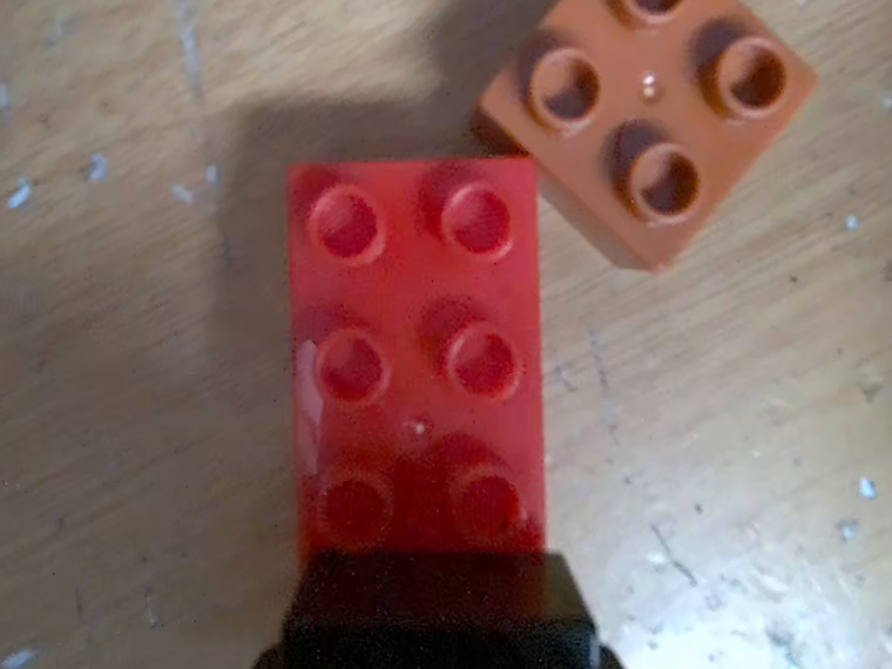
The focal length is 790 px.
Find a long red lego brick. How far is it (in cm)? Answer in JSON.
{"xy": [413, 352], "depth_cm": 9.4}
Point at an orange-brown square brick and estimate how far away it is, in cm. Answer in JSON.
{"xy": [651, 86], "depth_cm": 9.6}
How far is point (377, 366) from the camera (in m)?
0.094
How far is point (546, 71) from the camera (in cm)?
9.6
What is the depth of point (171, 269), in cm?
11.2
